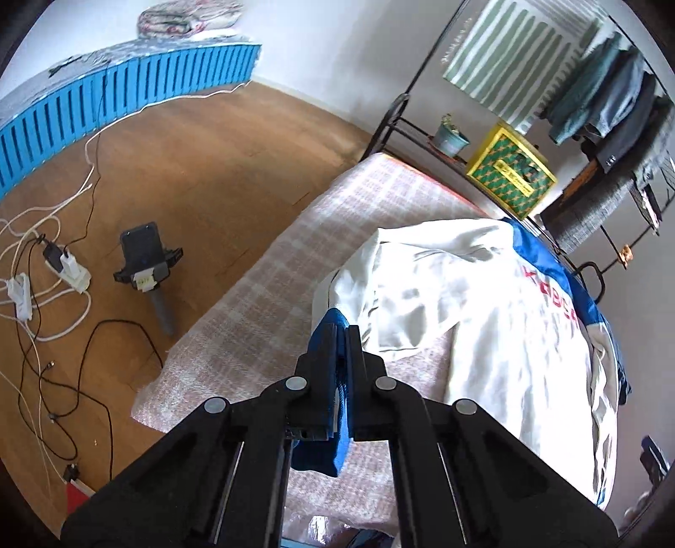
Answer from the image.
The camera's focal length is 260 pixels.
Range to the surface at (429, 150)? Answer in a sentence. -> It's 92.6 cm away.
Distance from the surface at (351, 358) to the surface at (459, 87)? Tell me briefly. -> Looks like 110.7 cm.
How far back from the lens is the checked bedspread at (304, 261)? Answer in a sentence. -> It's about 29.8 cm away.
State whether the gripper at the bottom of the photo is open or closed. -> Closed, pinching blue fabric
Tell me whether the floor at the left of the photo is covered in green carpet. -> No, the floor there is brown and looks like wood.
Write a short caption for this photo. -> Gripper handling a white and blue garment
Judging from the image, how far is the checked bedspread at (304, 261) from the surface at (509, 170)? Tell me briefly. -> About 97.7 cm apart.
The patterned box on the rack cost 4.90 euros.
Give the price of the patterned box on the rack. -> The patterned box cost 4.90 euros.
